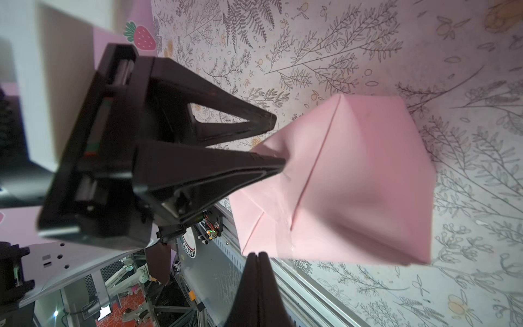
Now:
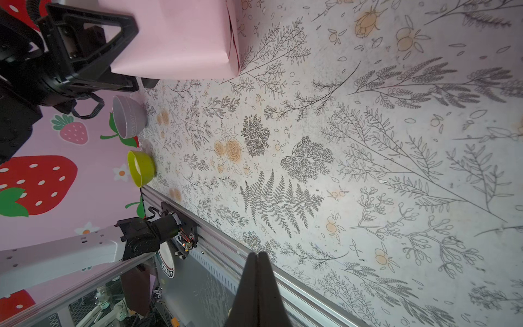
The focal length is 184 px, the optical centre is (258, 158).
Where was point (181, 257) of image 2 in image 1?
[204, 241]
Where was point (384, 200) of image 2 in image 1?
[479, 246]
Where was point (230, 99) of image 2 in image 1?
[277, 92]
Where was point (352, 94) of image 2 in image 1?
[459, 108]
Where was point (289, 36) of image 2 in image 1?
[372, 22]
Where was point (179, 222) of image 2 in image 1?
[204, 210]
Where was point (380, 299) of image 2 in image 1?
out of view
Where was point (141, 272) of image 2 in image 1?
[163, 246]
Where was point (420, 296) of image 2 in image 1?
out of view
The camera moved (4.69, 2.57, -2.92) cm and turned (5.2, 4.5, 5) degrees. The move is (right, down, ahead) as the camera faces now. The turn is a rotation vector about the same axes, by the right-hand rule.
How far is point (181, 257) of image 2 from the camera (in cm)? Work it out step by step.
Match in image 1: (204, 241)
Lens distortion: small, but non-square pixels can throw off triangulation
Estimated depth ≈ 56.7 cm
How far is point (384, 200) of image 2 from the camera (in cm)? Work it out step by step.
Match in image 1: (479, 246)
Lens distortion: small
Corrected for the turn = (479, 246) rotated by (-5.2, -4.5, -5) degrees = (462, 240)
Disparity in x = 462 − 384 = 78 px
Pixels from centre = 462 − 258 = 204 px
Depth = (focal length × move right − pixels from centre × move ahead) ÷ disparity = (184 × 4.69 − 204 × (-2.92)) ÷ 78 = (862.96 − (-595.68)) ÷ 78 = 1458.64 ÷ 78 = 18.7 cm
